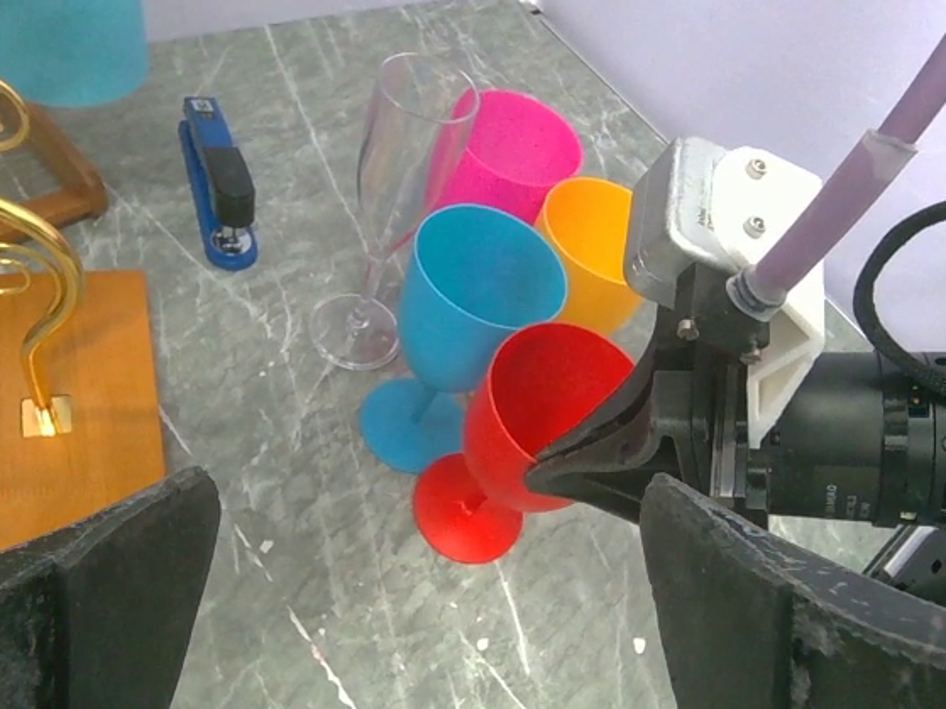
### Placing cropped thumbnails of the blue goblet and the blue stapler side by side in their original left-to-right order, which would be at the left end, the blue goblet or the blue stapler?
the blue stapler

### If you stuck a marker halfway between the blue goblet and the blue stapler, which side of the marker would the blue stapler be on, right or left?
left

